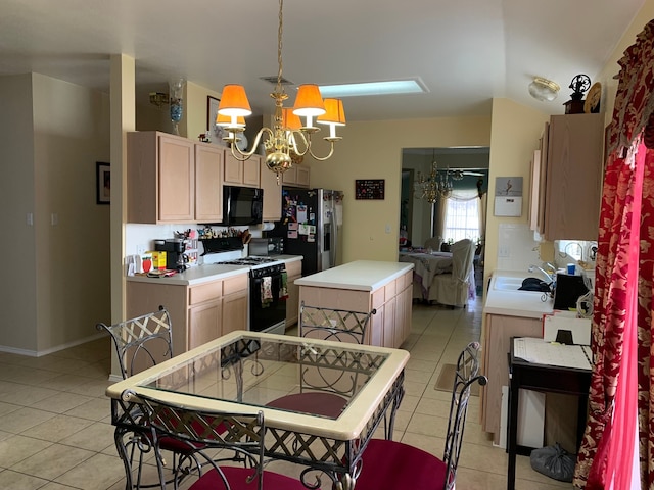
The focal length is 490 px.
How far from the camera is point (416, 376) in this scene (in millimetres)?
4176

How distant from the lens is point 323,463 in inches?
59.5

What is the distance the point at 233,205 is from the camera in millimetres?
4918

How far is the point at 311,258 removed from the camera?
5.78 metres

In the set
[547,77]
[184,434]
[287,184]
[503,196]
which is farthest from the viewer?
[287,184]

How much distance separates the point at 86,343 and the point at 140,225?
5.53 feet

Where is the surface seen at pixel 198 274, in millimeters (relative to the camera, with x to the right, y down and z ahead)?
(-1076, 244, 4090)

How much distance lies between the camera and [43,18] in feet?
9.87

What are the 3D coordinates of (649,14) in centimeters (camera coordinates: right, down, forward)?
(121, -86, 182)

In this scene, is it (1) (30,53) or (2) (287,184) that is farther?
(2) (287,184)

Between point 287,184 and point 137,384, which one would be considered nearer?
point 137,384

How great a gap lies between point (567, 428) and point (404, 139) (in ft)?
13.0

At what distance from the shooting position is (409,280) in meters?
5.16

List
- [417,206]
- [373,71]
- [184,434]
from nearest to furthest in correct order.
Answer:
[184,434] < [373,71] < [417,206]

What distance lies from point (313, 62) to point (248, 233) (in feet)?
7.78

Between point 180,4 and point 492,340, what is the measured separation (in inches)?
106

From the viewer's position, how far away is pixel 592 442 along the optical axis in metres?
2.09

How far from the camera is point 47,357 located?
4438mm

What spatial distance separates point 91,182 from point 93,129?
53 cm

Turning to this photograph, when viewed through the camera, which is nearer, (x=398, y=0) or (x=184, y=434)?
(x=184, y=434)

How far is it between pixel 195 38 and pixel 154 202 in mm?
1263

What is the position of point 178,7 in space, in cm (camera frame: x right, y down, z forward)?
(-86, -137, 281)

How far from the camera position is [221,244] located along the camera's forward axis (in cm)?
512
